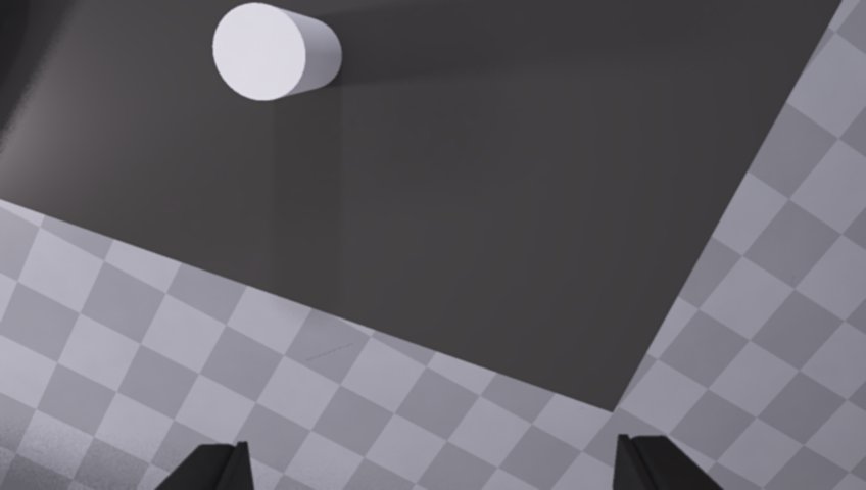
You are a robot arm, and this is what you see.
Up or down relative to the camera picture to get the arm pointing at the cylinder near [275, 52]? Reply in plain English.
Go up.
how far do I still have to push forward to be even with the cylinder near [275, 52]
Reply in plain English.
11.9 cm.
For the cylinder near [275, 52], what's the left/right correction for the gripper? Reply in plain English.
From here, 5.0 cm left.
Does the spot at pixel [549, 8] lie closer than 44 cm to the tips of the claw? Return a boolean.
true
